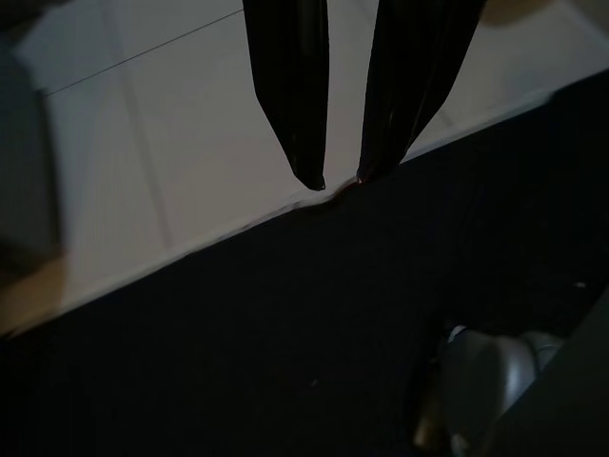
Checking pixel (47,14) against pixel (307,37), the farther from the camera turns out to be pixel (47,14).
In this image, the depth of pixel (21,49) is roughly 0.831 metres.
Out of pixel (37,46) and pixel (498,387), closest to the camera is pixel (498,387).
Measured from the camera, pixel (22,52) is 0.830 metres away.
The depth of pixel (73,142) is 0.817 metres.
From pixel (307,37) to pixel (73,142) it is 0.910 metres.
